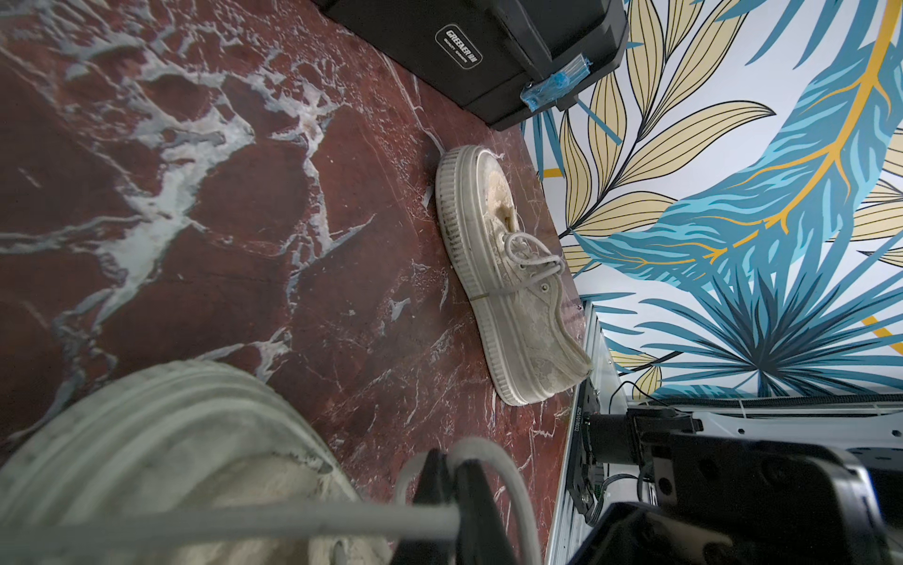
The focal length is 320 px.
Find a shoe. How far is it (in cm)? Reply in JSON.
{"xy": [509, 271], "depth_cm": 28.9}
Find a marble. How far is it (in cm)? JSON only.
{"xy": [224, 148], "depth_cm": 16.0}
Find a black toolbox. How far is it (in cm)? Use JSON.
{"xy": [481, 48], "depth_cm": 29.0}
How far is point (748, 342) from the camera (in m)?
0.623
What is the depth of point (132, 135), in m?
0.133
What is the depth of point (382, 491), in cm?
19.3
